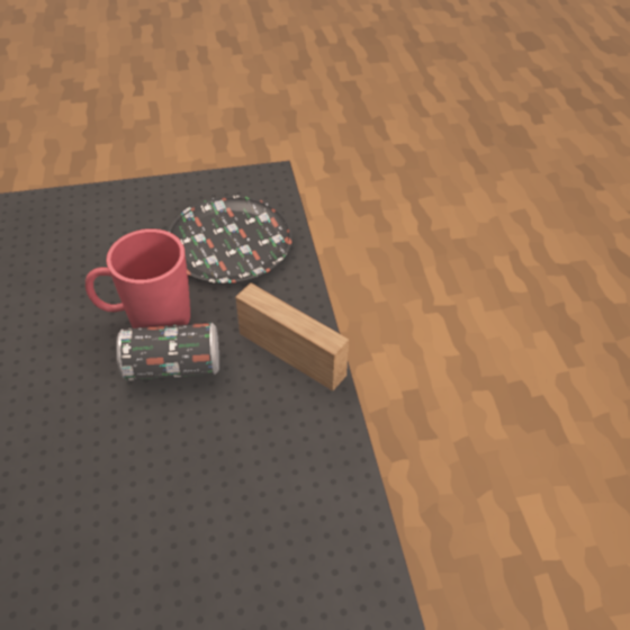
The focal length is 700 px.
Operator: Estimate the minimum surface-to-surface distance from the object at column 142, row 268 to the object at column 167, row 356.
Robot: approx. 13 millimeters
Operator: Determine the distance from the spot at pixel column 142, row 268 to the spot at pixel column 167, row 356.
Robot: approx. 157 millimeters
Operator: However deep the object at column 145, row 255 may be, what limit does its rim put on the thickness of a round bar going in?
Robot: approx. 89 millimeters
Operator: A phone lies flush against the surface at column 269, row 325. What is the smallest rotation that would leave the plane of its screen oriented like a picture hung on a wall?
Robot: approx. 0°
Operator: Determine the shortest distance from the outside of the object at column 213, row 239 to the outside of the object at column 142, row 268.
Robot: approx. 34 millimeters
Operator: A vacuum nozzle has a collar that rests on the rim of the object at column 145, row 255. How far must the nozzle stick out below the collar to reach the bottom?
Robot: approx. 114 millimeters
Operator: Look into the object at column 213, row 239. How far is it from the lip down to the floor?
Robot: approx. 11 millimeters
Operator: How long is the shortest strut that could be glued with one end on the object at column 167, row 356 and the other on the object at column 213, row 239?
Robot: approx. 105 millimeters
